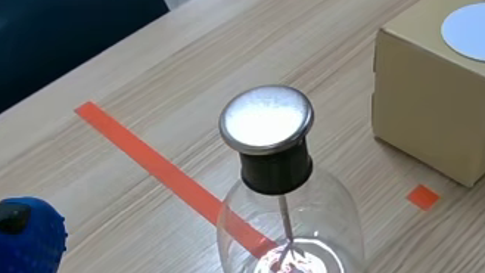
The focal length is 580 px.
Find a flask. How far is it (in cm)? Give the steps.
Location: (291, 239)
Edges: (217, 223), (347, 190)
Apparent span = √((347 - 217)² + (223 - 190)²) = 134 px
Real span ≈ 8.2 cm
Depth = focal length · real span / apparent span = 580 · 8.2 / 134 = 35.5 cm
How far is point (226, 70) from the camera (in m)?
0.583
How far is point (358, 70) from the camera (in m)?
0.554
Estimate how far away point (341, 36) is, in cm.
59.4
